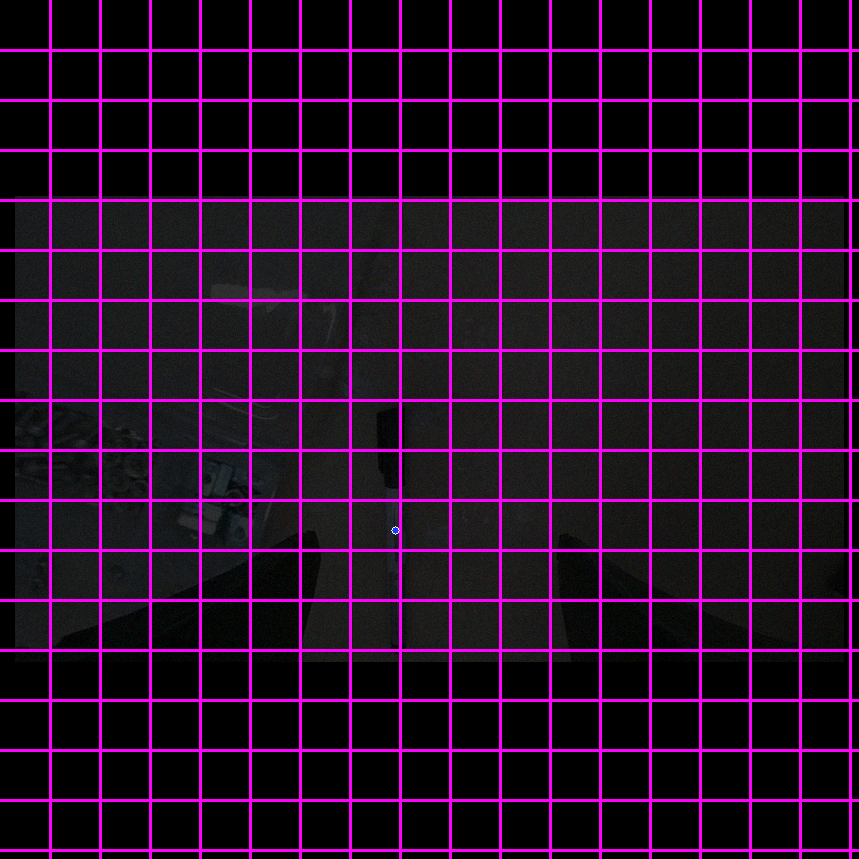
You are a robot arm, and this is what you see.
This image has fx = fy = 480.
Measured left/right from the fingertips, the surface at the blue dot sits one inch to the left.
